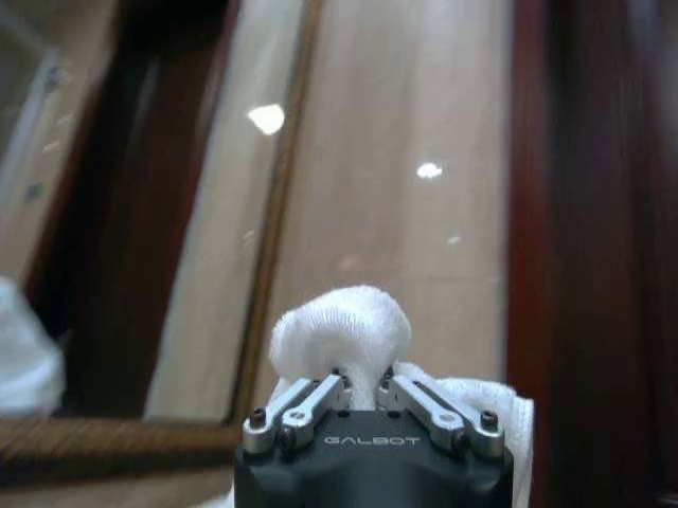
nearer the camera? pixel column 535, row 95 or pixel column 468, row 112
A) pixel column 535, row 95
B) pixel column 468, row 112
A) pixel column 535, row 95
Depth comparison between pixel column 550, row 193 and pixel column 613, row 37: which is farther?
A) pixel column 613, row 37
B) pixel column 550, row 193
A) pixel column 613, row 37
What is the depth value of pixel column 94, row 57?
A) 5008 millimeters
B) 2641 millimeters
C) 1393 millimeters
C) 1393 millimeters
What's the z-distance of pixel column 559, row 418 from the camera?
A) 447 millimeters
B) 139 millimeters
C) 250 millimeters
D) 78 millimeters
A) 447 millimeters
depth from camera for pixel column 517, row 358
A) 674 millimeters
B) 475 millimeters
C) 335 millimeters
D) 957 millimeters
B) 475 millimeters
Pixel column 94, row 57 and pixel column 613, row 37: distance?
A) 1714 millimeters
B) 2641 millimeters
A) 1714 millimeters
